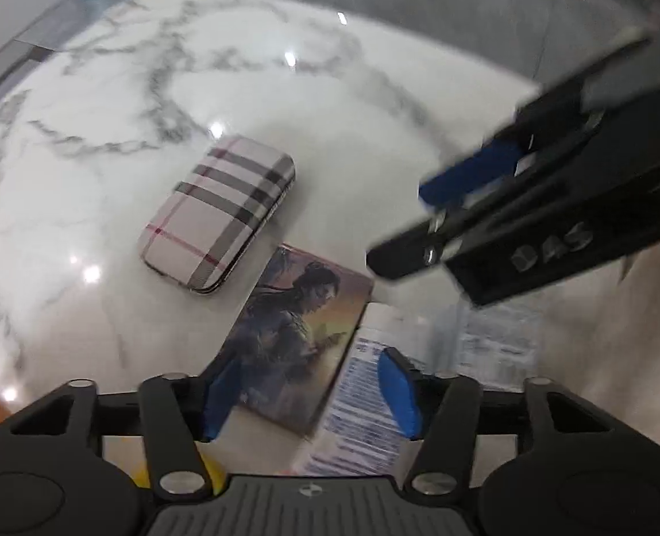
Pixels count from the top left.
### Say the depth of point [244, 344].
It's roughly 195mm from the lens.

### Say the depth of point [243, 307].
It's roughly 205mm from the lens.

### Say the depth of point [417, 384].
It's roughly 109mm from the lens.

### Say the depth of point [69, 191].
It's roughly 240mm from the lens.

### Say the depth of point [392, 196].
It's roughly 231mm from the lens.

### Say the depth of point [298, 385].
It's roughly 187mm from the lens.

